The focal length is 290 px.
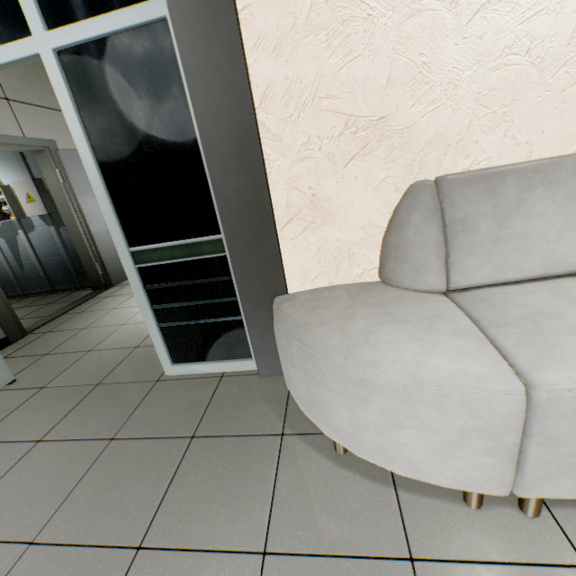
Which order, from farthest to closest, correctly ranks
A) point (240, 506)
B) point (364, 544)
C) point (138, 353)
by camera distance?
point (138, 353)
point (240, 506)
point (364, 544)

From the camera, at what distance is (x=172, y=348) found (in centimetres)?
208

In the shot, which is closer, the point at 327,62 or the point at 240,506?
the point at 240,506

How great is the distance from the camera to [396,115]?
133 centimetres

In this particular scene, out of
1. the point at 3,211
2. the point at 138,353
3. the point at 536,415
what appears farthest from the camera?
the point at 3,211

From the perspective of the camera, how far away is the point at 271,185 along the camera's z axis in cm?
151

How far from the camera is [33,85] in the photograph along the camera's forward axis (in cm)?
380

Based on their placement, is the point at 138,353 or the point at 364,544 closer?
the point at 364,544

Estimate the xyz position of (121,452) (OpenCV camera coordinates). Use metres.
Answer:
(-0.90, 0.89, 1.56)

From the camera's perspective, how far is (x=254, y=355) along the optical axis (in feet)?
6.23

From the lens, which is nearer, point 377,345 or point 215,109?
point 377,345

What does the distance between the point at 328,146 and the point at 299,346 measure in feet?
3.18

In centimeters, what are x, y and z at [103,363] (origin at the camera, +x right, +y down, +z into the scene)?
(-158, 65, 248)

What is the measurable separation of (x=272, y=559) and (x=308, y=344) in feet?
2.47

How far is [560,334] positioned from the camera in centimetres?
91

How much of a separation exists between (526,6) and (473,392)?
1.51 meters

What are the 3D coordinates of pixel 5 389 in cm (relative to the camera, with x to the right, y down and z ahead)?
(-230, 83, 235)

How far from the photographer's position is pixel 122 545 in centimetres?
113

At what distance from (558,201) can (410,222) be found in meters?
0.57

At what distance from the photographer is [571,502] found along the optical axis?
102 centimetres

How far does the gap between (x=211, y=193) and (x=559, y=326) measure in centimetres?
163

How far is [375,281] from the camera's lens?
158 cm

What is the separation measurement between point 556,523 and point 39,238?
6415 mm
